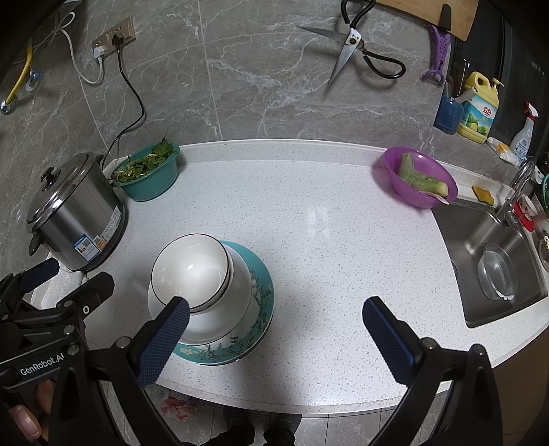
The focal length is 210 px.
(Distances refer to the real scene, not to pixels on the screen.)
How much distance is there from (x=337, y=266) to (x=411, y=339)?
0.984ft

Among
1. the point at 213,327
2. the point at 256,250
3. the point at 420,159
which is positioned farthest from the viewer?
the point at 420,159

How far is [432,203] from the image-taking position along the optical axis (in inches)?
15.06

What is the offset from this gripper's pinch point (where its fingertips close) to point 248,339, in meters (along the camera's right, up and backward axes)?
(-0.037, -0.100, -0.129)

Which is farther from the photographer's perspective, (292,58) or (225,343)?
(292,58)

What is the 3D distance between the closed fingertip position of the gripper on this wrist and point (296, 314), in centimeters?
20.4

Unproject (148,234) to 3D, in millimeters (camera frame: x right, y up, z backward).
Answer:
(-292, 7, -423)

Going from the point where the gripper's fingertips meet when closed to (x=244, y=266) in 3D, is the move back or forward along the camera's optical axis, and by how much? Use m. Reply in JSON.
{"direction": "forward", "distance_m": 0.146}

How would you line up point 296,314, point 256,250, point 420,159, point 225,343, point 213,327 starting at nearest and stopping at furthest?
1. point 213,327
2. point 225,343
3. point 296,314
4. point 256,250
5. point 420,159

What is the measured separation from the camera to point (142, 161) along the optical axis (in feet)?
1.52

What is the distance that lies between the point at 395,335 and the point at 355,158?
549 millimetres

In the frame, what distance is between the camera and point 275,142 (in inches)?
20.31

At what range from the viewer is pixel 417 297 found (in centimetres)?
30.9

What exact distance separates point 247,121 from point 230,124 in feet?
0.15

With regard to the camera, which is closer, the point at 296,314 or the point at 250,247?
the point at 296,314

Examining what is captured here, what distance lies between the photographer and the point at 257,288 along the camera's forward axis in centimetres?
29.0

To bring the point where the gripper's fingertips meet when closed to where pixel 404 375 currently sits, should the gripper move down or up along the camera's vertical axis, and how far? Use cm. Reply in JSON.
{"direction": "down", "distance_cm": 1.8}

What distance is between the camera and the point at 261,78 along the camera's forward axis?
0.38 meters

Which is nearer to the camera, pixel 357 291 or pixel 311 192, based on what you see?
pixel 357 291

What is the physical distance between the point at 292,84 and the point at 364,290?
46.3 cm

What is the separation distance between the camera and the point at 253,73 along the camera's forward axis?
374 millimetres

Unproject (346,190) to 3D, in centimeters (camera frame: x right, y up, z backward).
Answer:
(17.3, 11.5, -47.8)

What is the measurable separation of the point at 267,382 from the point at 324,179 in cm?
45.6

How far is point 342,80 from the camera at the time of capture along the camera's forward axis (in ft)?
1.20

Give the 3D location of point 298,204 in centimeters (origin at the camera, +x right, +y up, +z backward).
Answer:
(5.0, 7.2, -45.3)

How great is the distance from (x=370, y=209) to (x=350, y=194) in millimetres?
62

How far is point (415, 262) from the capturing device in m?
0.35
